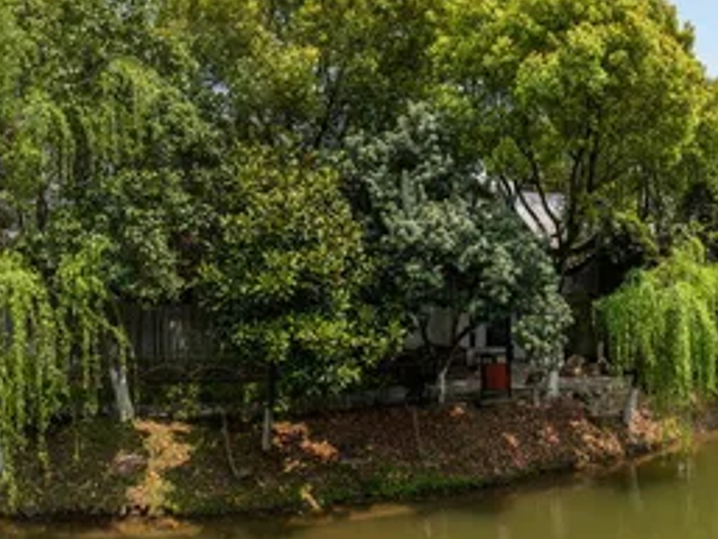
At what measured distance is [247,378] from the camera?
14670mm

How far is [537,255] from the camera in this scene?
522 inches

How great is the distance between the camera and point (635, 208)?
17.3 meters

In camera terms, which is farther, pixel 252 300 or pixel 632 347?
pixel 632 347

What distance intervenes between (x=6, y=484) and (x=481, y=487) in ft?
22.7

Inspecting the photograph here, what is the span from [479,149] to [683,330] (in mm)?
4419

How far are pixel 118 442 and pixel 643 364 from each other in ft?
27.9

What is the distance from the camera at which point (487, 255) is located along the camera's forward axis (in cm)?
1265

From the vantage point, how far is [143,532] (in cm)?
1197

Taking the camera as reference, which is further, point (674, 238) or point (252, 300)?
point (674, 238)

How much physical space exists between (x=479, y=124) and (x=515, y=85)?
3.06ft

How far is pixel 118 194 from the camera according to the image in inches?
471

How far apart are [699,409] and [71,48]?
13.8 meters

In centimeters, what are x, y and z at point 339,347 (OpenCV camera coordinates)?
(-24, 104, 1185)

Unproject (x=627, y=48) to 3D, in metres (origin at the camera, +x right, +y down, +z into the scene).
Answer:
(4.13, -3.39, 13.27)

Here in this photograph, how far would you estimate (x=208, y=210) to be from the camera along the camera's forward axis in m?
12.3

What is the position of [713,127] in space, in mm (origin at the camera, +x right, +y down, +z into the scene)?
(6216, -2496, 15020)

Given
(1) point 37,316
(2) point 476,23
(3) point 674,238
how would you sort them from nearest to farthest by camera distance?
(1) point 37,316 < (2) point 476,23 < (3) point 674,238

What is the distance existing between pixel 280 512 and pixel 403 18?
828 centimetres

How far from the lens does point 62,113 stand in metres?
11.9

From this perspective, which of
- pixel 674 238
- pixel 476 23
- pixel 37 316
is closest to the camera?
pixel 37 316

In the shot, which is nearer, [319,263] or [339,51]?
[319,263]

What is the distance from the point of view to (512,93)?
13.7 m
